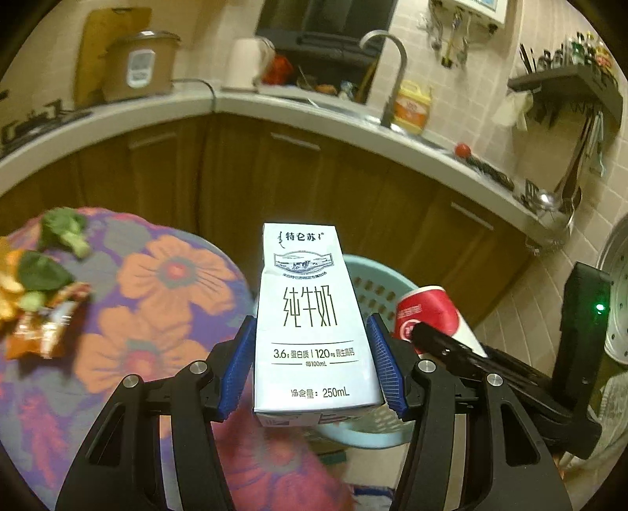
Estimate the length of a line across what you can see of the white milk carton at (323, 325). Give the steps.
Actual span ≈ 5.2 cm
Endpoints: (257, 325), (363, 325)
Apparent span = 363 − 257 = 106 px
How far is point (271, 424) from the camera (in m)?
0.10
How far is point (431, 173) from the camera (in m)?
0.49
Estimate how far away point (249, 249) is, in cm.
86.1
